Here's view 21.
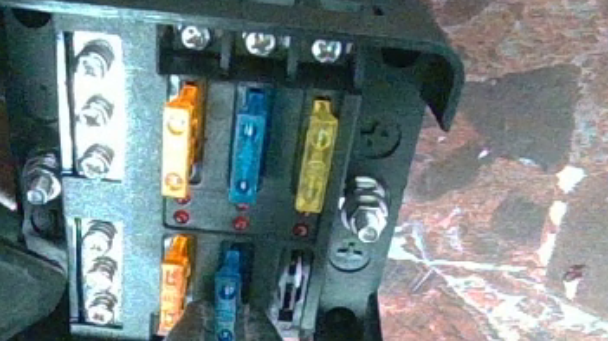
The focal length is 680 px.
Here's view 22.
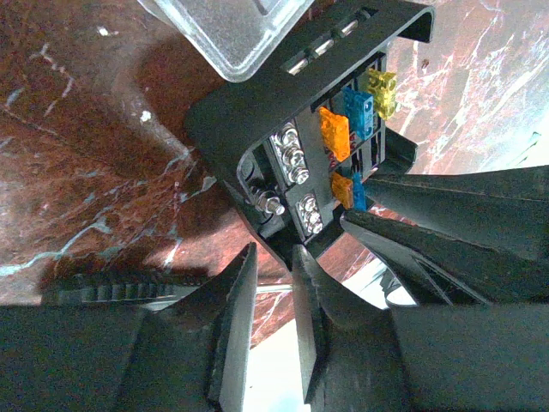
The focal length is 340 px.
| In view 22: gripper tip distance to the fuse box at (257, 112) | 70 mm. |
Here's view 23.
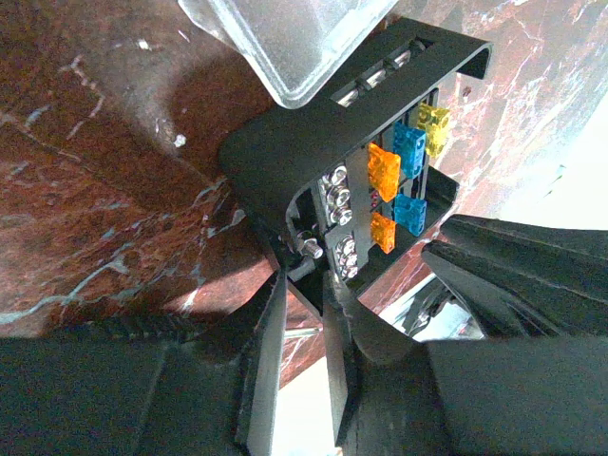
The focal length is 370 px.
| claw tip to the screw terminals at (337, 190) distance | 50 mm. |
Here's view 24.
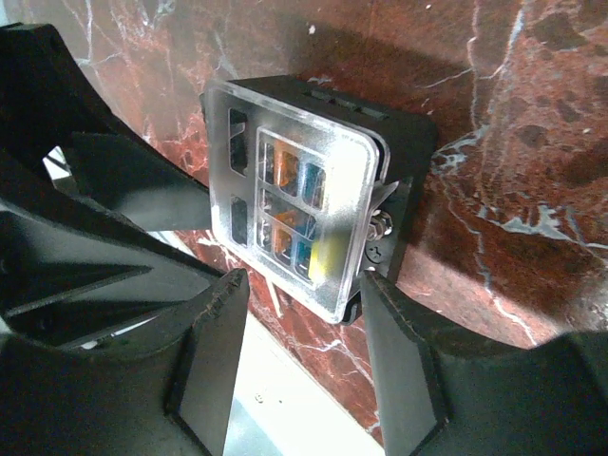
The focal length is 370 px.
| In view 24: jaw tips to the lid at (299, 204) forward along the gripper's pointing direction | 21 mm. |
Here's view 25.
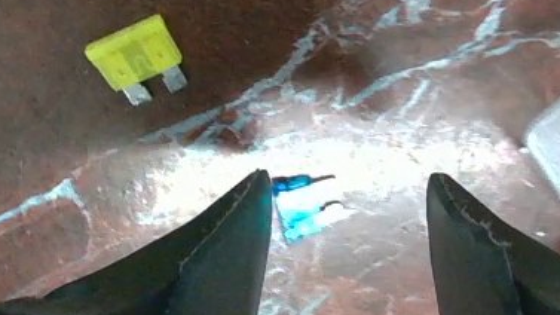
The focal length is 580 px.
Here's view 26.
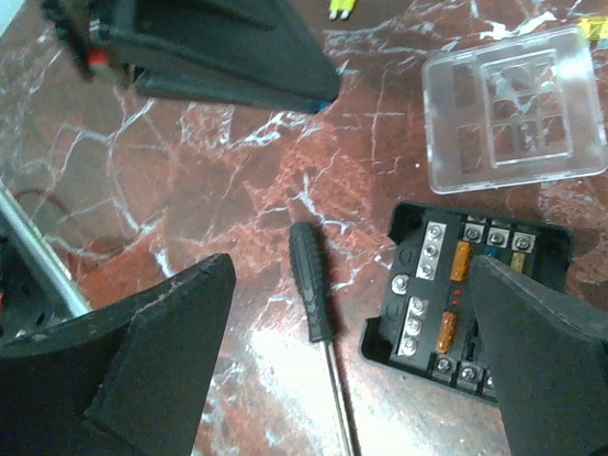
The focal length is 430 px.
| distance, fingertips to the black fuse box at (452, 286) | 85 mm. |
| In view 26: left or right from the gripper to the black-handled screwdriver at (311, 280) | Left. |
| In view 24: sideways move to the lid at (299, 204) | Right by 3 mm. |
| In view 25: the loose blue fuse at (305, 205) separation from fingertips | 24 mm. |
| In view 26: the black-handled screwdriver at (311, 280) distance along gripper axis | 49 mm. |
